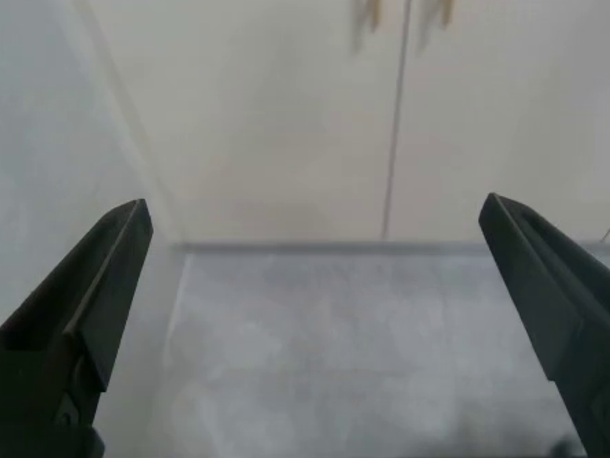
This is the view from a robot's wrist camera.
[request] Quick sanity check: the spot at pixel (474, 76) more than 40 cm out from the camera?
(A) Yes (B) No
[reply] A
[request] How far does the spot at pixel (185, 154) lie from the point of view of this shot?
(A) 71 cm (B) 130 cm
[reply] A
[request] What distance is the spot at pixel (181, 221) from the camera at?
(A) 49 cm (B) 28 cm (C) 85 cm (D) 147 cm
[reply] C
